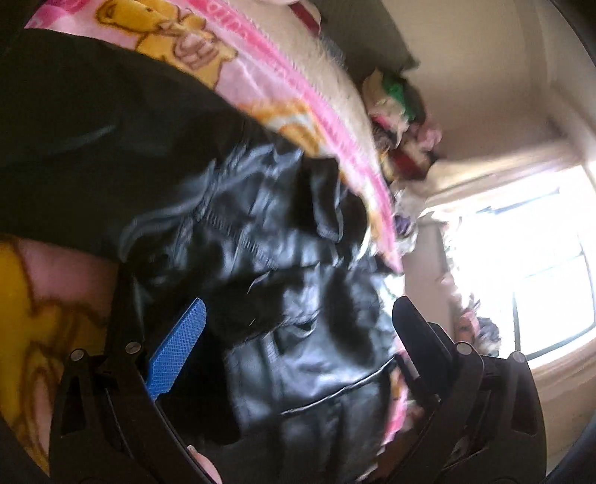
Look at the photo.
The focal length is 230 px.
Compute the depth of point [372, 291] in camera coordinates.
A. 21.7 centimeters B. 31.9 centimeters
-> B. 31.9 centimeters
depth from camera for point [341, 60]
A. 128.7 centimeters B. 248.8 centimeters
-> A. 128.7 centimeters
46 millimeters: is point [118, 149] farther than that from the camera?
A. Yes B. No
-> A. Yes
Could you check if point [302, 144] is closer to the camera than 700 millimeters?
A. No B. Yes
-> B. Yes
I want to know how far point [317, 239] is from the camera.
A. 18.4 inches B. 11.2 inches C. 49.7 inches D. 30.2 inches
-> B. 11.2 inches
